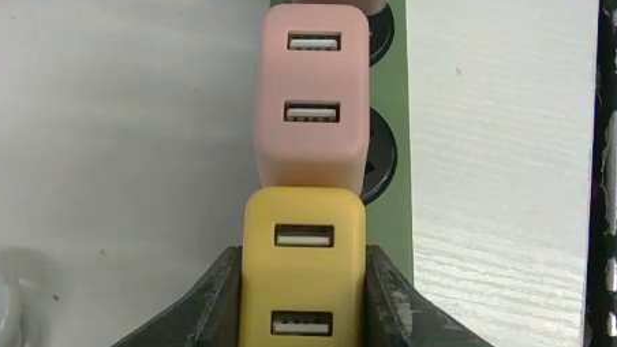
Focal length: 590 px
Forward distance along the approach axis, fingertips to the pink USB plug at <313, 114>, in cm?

1.6 centimeters.

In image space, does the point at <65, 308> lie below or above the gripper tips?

Below.

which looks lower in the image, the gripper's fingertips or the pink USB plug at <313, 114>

The gripper's fingertips.

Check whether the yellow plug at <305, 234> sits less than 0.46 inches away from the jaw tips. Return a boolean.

False

